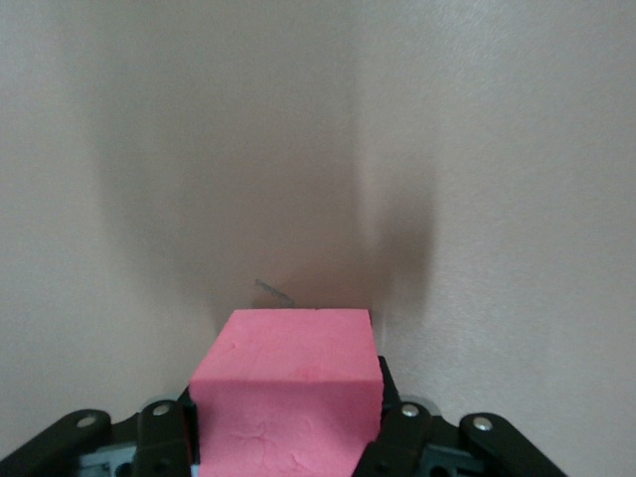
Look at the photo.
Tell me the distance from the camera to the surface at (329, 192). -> 16.2 cm
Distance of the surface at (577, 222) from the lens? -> 15.1 cm
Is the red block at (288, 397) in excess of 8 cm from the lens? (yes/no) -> yes
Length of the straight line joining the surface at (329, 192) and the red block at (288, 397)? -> 8.3 cm
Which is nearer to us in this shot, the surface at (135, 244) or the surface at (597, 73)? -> the surface at (597, 73)
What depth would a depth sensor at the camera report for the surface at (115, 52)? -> 16.2 cm
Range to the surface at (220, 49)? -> 15.6 cm
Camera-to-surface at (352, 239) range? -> 16.5 cm
